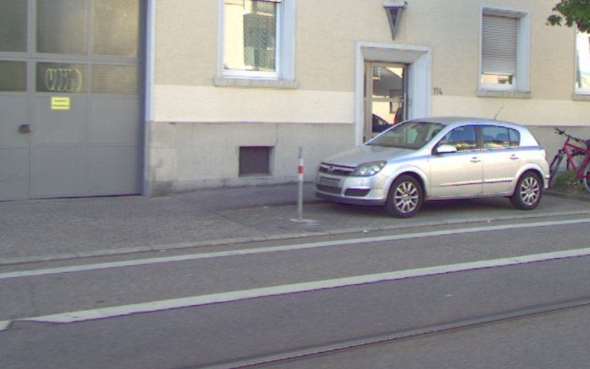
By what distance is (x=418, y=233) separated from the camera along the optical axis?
9.30 m

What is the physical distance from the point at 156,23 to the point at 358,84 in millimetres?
4560

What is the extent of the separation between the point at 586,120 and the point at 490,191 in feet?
26.4

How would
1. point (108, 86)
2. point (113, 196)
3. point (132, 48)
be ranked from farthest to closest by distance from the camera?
point (108, 86) → point (132, 48) → point (113, 196)

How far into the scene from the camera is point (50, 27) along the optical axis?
11425 mm

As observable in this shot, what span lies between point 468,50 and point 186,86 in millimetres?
6982

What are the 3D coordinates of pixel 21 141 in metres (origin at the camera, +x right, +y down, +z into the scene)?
(-4.40, -0.65, 11.37)

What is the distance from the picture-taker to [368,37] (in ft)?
48.1

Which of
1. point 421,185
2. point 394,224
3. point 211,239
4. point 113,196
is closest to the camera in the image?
point 211,239

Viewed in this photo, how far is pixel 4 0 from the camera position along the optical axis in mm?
10976

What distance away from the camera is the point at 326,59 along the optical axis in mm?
14122

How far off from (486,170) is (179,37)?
5563mm

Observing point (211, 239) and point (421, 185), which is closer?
point (211, 239)

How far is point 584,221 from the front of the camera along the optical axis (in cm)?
1046

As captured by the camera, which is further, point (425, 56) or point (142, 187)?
point (425, 56)

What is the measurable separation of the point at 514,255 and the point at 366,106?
765cm

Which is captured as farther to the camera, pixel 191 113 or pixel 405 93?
pixel 405 93

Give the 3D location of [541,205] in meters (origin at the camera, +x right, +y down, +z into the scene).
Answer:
(4.09, 0.31, 12.34)

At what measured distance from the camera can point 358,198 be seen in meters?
10.7

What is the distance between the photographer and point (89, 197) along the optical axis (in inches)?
457

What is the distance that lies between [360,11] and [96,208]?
688 cm

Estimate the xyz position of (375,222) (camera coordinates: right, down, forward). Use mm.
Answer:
(1097, 489, 10083)

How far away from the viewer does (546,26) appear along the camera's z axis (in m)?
17.6
